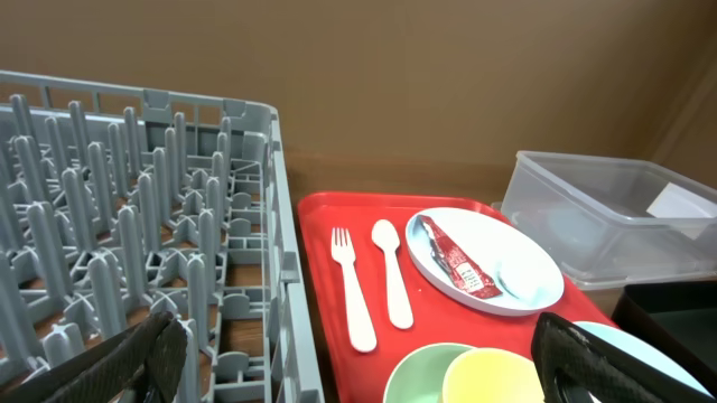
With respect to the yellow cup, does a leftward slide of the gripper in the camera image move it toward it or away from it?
Away from it.
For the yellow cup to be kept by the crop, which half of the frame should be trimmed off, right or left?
Left.
